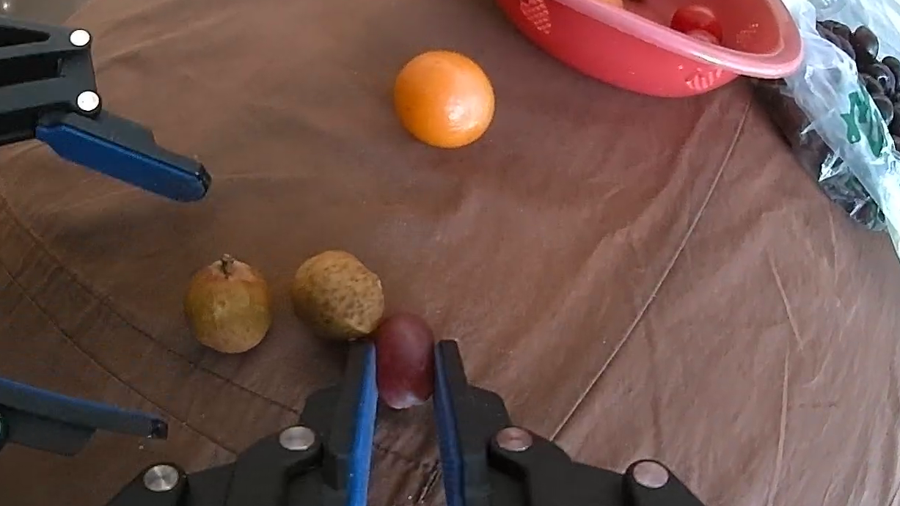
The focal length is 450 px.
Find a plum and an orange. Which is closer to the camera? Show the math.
Plum: at (404, 360), depth ≈ 11.2 cm
Orange: at (444, 97), depth ≈ 14.3 cm
Compare the depths: 11.2 < 14.3
Answer: plum
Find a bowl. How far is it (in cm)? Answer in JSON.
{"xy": [760, 66], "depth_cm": 11.8}
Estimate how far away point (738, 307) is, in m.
0.14
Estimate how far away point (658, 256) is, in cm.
14.5
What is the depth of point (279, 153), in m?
0.16
